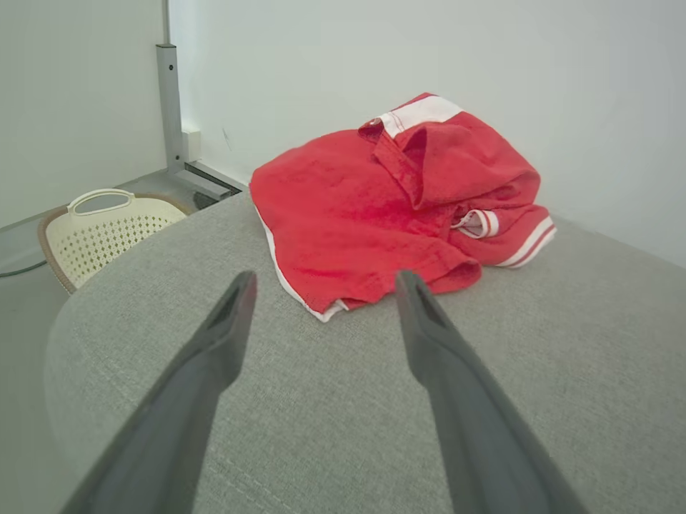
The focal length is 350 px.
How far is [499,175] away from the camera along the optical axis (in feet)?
0.986

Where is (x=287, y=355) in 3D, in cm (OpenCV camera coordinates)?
(-3.6, 6.5, 22.1)

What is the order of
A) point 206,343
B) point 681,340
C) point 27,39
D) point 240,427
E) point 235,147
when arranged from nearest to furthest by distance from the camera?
1. point 206,343
2. point 240,427
3. point 681,340
4. point 27,39
5. point 235,147

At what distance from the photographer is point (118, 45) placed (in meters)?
0.712

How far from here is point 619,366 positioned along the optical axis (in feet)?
0.824

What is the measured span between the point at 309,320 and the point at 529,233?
8.38 inches

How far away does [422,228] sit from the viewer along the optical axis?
0.302 m

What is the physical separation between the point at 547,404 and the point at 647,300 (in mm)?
196

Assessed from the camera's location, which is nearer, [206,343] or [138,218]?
[206,343]

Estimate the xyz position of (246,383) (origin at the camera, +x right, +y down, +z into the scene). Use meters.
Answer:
(-0.059, 0.077, 0.204)

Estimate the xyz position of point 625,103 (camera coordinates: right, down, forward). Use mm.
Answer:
(432, -236, 546)

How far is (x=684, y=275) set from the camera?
406mm

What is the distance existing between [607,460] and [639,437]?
0.109ft

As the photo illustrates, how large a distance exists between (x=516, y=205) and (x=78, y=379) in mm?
370

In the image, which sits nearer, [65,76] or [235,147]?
[65,76]

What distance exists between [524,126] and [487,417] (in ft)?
2.210

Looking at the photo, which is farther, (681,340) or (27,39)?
(27,39)

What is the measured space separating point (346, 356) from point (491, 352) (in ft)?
0.338

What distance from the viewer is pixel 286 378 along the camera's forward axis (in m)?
0.209

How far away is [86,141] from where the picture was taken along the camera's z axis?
2.421ft

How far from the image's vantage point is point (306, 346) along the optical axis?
0.228 m

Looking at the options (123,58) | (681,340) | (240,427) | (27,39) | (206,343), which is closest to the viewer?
(206,343)

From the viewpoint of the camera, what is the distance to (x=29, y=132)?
0.630 m
